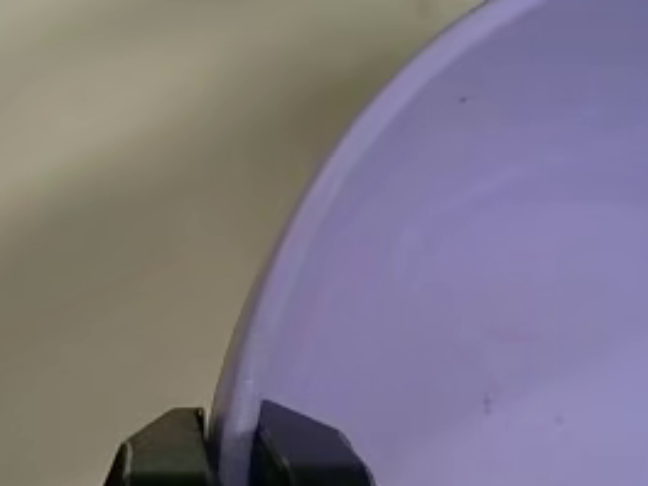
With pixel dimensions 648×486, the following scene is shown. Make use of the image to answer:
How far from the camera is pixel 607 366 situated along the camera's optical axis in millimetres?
143

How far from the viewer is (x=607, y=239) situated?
0.138 meters

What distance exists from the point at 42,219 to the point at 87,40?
0.195 ft

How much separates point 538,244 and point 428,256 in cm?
1.7

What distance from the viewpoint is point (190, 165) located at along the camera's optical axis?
288 mm

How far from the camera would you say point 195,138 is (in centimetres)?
29.1

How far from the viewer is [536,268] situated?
13.5 centimetres

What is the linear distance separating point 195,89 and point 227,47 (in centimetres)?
1.9

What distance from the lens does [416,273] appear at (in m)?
0.126

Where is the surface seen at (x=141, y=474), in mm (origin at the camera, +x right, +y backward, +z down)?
(-14, -74, 18)

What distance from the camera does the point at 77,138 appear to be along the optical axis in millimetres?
278

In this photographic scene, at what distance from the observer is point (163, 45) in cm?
29.8

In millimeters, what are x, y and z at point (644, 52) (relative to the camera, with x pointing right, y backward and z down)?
(35, -117, -21)

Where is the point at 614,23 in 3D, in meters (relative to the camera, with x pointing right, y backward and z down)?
(0.029, -0.107, -0.022)

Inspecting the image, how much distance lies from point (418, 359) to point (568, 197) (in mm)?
29

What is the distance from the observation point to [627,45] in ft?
0.373
